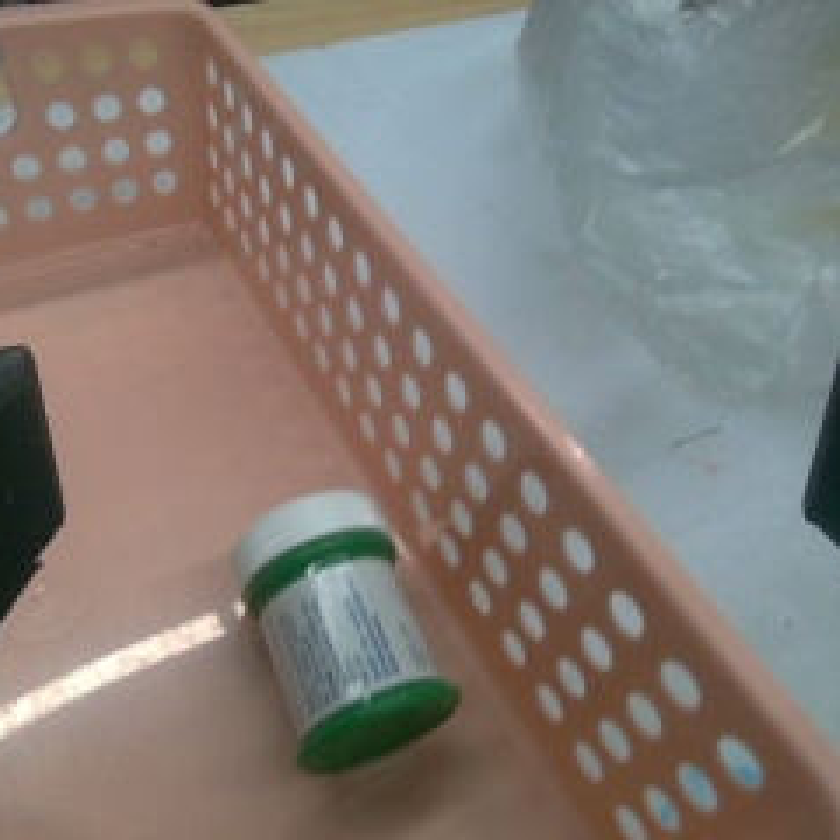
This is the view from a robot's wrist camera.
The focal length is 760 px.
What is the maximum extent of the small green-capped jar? 6.2 cm
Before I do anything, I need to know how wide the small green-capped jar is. 3.5 cm
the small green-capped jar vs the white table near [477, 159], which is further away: The white table
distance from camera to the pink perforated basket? 16.9 cm
